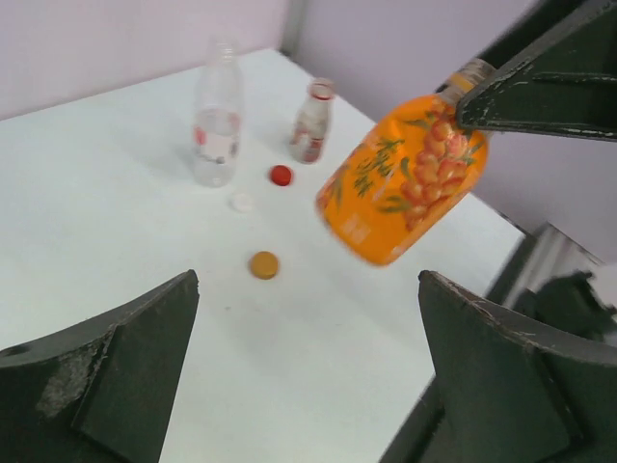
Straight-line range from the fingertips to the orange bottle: 8.8 centimeters.
